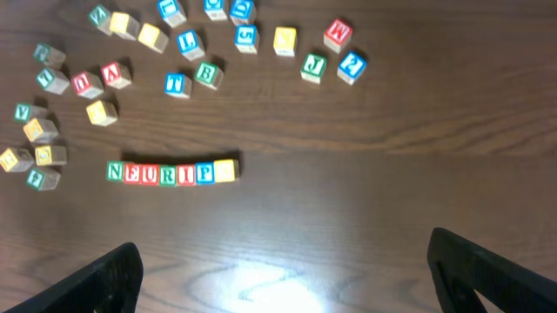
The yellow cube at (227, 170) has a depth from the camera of 42.1 cm.
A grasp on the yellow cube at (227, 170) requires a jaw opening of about 3.5 cm.
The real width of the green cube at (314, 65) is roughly 3.3 cm.
